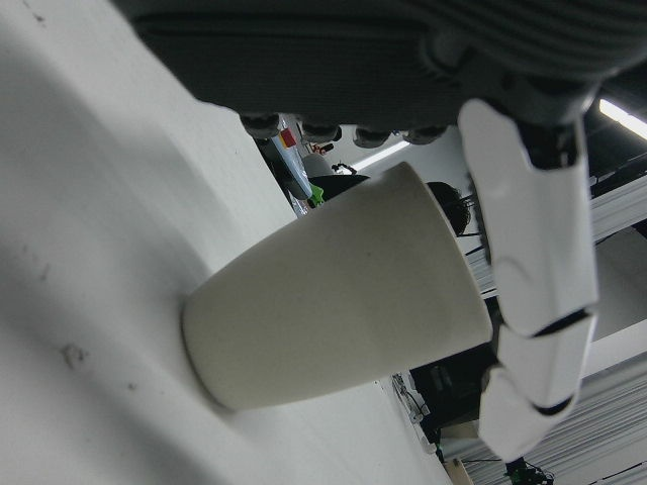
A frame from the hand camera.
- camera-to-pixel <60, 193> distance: 15 cm.
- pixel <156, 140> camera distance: 25 cm.
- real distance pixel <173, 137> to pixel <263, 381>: 17 cm.
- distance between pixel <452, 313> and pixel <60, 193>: 13 cm.
